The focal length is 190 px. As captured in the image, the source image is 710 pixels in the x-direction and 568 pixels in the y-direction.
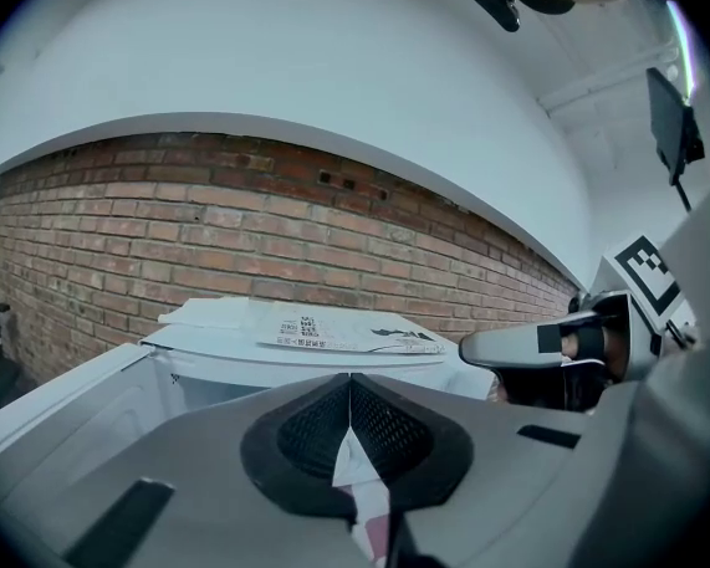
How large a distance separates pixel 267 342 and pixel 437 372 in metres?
0.209

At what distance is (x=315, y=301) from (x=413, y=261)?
35.7 cm

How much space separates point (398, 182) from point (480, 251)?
492 millimetres

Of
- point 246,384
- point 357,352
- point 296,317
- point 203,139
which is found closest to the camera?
point 246,384

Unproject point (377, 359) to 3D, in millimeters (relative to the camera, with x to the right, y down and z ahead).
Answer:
(25, 86, 203)

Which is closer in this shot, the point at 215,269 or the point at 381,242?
the point at 215,269

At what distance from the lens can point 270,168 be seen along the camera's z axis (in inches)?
17.92

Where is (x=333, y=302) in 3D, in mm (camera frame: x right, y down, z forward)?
(-63, 56, 554)

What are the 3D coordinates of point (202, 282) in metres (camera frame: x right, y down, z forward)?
(-0.420, -0.001, 0.429)

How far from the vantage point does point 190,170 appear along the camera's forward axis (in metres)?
0.380

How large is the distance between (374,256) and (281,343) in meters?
0.447

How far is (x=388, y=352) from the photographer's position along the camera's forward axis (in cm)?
21.5

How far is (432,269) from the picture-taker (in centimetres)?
66.6

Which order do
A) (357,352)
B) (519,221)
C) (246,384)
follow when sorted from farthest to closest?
(519,221), (357,352), (246,384)

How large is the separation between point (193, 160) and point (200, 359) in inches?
23.14

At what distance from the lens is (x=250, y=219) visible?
457mm

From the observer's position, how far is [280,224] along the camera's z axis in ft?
1.586

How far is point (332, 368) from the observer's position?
18.2 cm

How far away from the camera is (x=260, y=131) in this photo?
1.200 ft

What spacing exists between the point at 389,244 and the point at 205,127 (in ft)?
2.111

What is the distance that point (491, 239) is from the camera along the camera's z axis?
77.1 cm

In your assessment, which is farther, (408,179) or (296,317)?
(408,179)

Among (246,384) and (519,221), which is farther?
(519,221)
